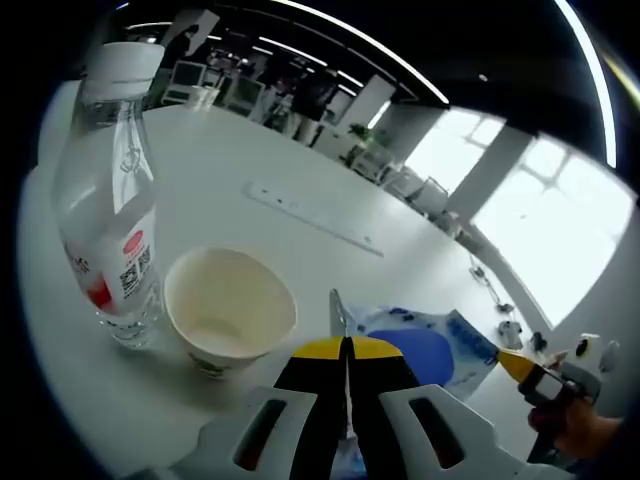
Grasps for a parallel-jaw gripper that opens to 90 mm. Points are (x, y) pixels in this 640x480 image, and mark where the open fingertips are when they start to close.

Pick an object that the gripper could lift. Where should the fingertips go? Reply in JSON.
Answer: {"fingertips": [[160, 292], [289, 338]]}

